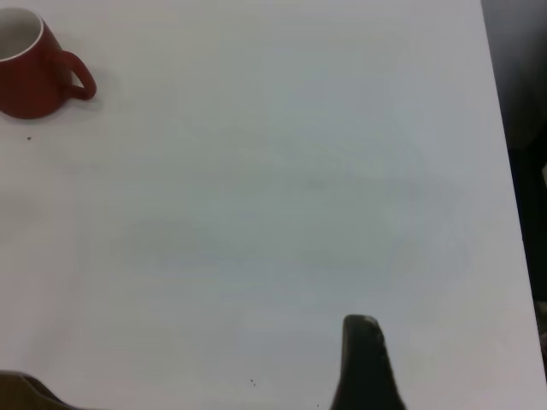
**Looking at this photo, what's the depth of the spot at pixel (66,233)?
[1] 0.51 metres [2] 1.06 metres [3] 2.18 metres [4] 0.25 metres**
[1] 0.51 metres

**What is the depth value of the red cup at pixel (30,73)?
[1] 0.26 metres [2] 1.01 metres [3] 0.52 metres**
[3] 0.52 metres

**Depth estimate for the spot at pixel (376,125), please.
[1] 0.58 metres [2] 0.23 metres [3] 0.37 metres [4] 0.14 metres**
[1] 0.58 metres

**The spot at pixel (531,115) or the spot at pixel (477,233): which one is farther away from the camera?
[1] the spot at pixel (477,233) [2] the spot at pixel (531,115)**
[2] the spot at pixel (531,115)

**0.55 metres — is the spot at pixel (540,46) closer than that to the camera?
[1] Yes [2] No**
[2] No

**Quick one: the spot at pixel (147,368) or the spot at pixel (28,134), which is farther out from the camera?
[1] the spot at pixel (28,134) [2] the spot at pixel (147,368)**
[1] the spot at pixel (28,134)

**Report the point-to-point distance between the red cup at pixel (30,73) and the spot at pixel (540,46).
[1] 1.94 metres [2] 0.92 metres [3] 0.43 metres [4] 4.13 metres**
[2] 0.92 metres

